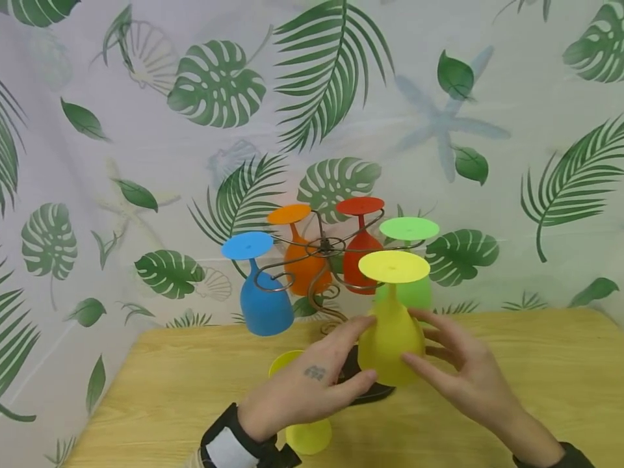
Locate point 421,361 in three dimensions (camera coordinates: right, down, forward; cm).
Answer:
(12.0, 15.6, 38.4)

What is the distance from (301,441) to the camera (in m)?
0.528

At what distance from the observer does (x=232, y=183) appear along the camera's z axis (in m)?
0.575

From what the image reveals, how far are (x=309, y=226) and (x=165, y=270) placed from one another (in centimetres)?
32.7

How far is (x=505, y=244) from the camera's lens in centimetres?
67.7

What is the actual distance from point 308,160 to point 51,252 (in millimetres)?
443

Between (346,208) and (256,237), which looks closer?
(256,237)

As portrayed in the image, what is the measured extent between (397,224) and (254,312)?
265mm

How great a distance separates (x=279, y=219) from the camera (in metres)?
0.557

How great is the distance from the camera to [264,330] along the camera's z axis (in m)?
0.544

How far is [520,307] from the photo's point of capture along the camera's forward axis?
75.5 cm

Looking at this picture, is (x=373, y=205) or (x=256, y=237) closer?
(x=256, y=237)

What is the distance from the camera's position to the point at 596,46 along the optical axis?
0.517 metres

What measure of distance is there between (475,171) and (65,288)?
28.43 inches

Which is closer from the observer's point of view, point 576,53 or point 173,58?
point 173,58

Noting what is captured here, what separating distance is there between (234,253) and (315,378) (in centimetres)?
22.0

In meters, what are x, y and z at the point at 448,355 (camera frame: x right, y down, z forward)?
(0.170, 0.169, 0.439)

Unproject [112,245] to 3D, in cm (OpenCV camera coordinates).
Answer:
(-40.8, 2.7, 65.4)

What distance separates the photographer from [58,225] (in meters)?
0.522

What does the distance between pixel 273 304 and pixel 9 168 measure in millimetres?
430

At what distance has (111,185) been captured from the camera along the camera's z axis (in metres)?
0.585
